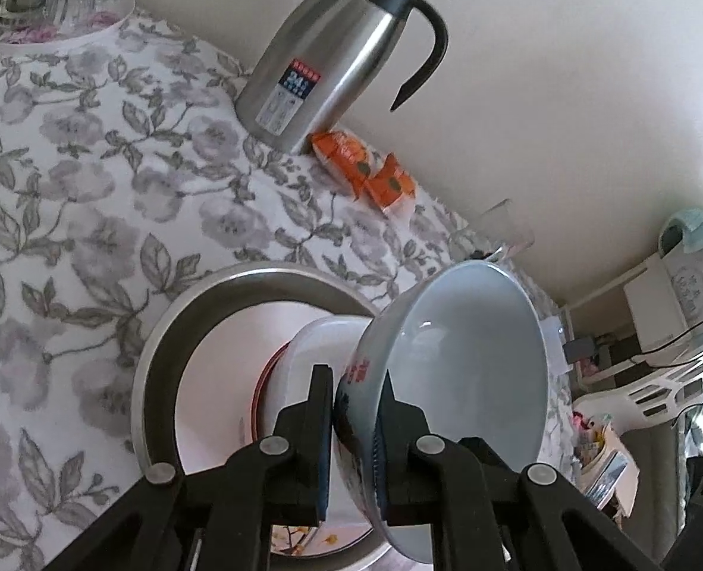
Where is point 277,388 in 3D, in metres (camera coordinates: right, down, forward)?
(-0.035, 0.049, 0.167)

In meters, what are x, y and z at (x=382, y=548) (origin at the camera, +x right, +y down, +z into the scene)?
(0.023, 0.189, 0.212)

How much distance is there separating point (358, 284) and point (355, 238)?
5.8 cm

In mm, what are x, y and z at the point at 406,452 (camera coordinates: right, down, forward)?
(13, 39, 78)

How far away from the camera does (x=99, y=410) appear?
19.6cm

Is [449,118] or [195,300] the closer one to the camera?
[195,300]

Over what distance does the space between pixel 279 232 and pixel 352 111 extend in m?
0.290

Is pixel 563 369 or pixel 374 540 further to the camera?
pixel 563 369

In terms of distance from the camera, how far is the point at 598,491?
0.426 metres

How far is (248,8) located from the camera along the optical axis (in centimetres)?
40.7

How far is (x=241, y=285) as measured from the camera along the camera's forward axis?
24.1 cm

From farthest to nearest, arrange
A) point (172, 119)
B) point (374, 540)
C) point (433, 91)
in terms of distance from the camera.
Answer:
point (433, 91), point (172, 119), point (374, 540)

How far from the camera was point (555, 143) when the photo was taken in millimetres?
518

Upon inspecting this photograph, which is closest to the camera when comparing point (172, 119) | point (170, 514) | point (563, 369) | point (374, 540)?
point (170, 514)

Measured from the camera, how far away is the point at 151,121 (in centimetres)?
32.0

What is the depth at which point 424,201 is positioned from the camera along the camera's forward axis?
22.23 inches

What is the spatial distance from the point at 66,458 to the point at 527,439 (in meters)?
0.274

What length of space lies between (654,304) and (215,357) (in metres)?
0.811

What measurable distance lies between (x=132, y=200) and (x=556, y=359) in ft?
2.331

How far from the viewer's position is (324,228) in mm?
401

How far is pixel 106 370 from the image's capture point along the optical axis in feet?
0.693

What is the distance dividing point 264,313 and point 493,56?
0.481m

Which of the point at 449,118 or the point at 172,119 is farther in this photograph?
the point at 449,118
